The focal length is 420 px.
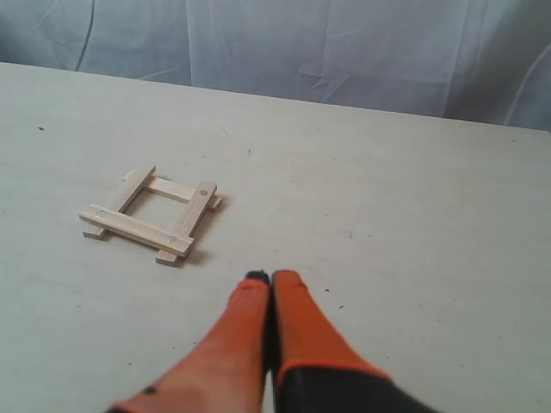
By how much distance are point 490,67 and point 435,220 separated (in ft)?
1.320

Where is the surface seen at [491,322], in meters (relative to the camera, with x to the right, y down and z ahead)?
(0.174, 0.107, 0.343)

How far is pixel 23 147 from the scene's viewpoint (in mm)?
500

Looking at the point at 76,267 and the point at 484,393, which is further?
the point at 76,267

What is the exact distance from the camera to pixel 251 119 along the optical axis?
0.608m

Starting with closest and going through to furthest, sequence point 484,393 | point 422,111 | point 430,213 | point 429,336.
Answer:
1. point 484,393
2. point 429,336
3. point 430,213
4. point 422,111

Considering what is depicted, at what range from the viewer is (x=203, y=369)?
2.76 inches

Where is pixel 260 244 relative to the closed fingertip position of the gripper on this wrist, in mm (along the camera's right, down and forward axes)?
(-12, 20, 275)

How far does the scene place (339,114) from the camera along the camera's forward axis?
639mm

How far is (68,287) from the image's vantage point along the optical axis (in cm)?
34.0

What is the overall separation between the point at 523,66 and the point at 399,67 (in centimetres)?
19.8

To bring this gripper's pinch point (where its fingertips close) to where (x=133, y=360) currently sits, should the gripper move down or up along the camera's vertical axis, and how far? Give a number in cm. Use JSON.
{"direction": "down", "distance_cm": 8.6}

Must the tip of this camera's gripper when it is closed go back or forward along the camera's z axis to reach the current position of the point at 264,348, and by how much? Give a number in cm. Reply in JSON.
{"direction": "back", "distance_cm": 2.7}

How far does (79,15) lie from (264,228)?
61.4cm

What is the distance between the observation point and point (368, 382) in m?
0.068

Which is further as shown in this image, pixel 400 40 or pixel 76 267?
pixel 400 40

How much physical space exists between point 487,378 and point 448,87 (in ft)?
1.826

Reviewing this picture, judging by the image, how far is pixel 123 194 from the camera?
0.422 metres

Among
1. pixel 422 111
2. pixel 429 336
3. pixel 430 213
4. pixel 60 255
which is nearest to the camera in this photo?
pixel 429 336

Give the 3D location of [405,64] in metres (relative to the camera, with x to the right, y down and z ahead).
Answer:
(0.223, -0.211, 0.728)

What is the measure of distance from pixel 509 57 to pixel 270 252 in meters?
0.565

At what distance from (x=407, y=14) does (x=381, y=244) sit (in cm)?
44.3

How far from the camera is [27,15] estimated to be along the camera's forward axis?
2.607ft

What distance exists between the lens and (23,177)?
453 mm

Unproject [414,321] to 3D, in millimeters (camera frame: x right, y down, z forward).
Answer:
(111, 105, 338)

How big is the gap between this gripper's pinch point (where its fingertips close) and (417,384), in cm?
22.6

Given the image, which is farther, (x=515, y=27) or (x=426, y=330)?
(x=515, y=27)
